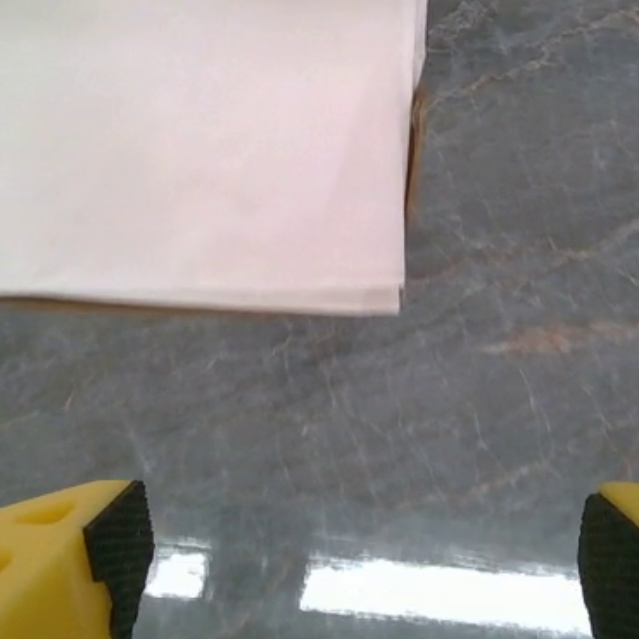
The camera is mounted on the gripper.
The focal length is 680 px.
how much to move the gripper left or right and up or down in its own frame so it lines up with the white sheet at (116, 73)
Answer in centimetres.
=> It's 6.5 centimetres left and 3.9 centimetres up in the gripper's frame.
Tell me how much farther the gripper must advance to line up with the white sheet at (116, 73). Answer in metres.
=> About 0.108 metres.
